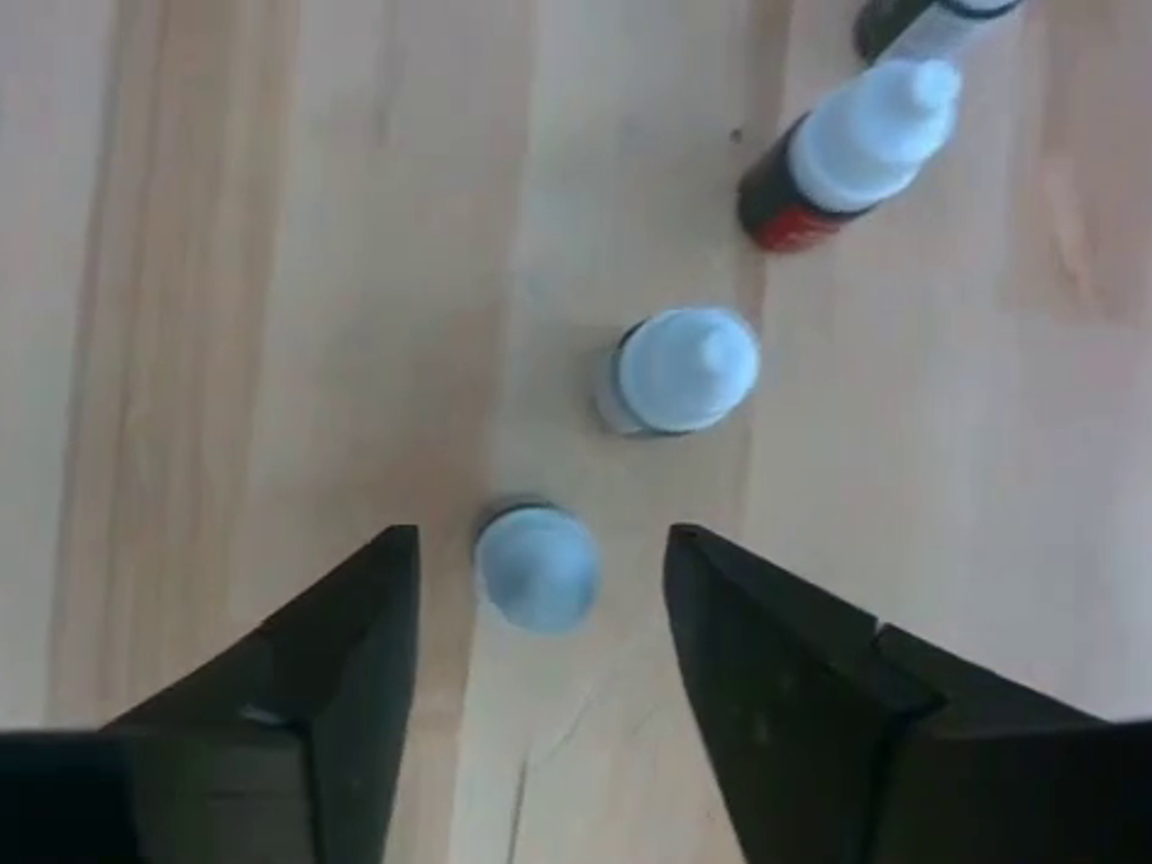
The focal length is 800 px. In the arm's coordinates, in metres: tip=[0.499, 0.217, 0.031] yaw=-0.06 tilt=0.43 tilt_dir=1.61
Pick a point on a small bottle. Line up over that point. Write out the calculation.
Small bottle: pixel (848, 157)
Spot straight below the gripper: (565, 571)
Gap right in the picture ≈ 0.039 m
Gap up in the picture ≈ 0.056 m
Picture right, in the arm's axes = (cos(yaw), sin(yaw)) = (cos(-0.06), sin(-0.06)) = (0.998, -0.060)
Picture up, in the arm's axes = (-sin(yaw), cos(yaw)) = (0.060, 0.998)
Move = gap right × picture right + gap up × picture up = 0.039 × (0.998, -0.060) + 0.056 × (0.060, 0.998) = (0.042, 0.054) m
New position = tip + move = (0.499, 0.217) + (0.042, 0.054) = (0.541, 0.271) m
Distance to move = √(0.042² + 0.054²) = 0.068 m
Lined up to begin with (within 0.02 m)? 0.068 ≥ 0.02, so no
